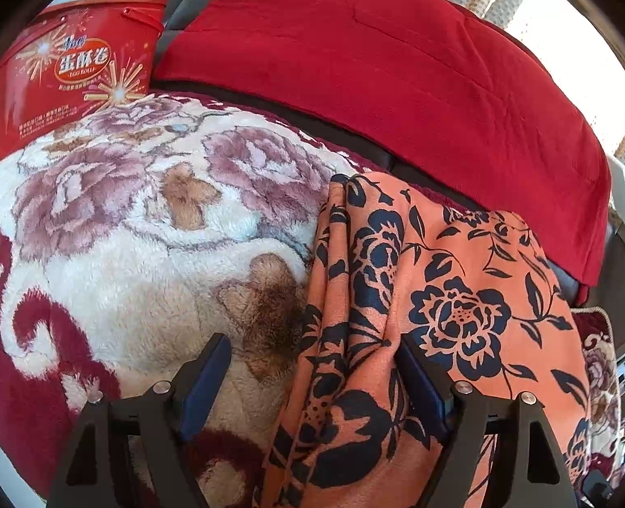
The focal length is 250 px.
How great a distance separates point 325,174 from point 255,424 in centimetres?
21.5

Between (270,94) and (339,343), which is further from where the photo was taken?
(270,94)

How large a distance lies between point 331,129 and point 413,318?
366 millimetres

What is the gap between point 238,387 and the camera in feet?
0.370

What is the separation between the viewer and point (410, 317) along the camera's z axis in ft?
0.375

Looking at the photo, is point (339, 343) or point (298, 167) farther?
point (298, 167)

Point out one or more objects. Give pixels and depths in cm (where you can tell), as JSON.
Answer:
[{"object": "plush floral blanket", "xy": [127, 243]}, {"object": "red cushion", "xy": [392, 80], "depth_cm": 35.0}, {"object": "red egg-roll tin", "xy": [65, 72]}, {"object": "orange cloth", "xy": [453, 284], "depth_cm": 12.6}]

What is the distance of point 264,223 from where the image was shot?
15.9 cm

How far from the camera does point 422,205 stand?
0.165 meters

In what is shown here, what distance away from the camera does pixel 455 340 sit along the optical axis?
0.349 ft

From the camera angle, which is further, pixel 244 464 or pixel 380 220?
pixel 380 220

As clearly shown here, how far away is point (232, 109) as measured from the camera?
298 mm

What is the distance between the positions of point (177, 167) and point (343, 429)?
0.597 ft

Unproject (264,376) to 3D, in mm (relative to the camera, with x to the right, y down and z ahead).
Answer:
(-25, 65, 122)

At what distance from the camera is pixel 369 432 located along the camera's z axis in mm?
66

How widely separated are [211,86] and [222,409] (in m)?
0.509

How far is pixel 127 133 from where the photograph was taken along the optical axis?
175mm

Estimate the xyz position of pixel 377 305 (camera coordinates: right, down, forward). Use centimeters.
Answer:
(2.8, 2.2, 10.3)
